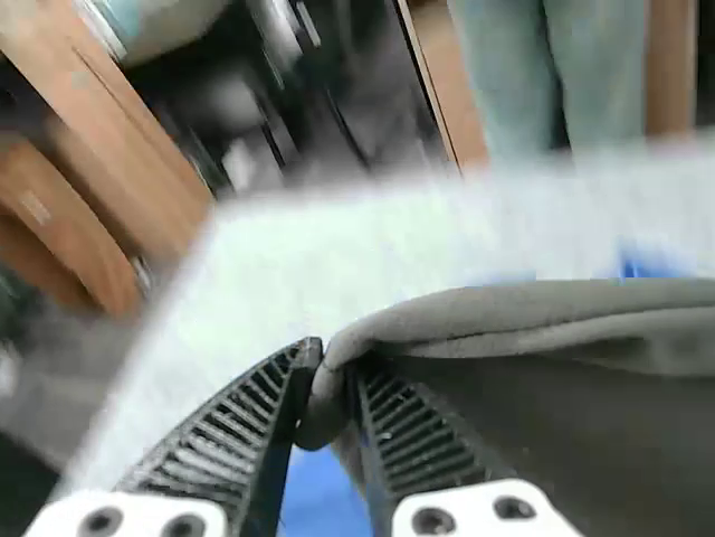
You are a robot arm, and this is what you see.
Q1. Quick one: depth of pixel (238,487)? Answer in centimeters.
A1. 8.1

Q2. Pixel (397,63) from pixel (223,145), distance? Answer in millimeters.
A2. 906

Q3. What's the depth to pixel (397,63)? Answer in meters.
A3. 2.377

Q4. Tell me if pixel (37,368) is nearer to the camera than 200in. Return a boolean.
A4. True

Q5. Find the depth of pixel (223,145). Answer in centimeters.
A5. 244.4

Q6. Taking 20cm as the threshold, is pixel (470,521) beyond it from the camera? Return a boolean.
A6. False

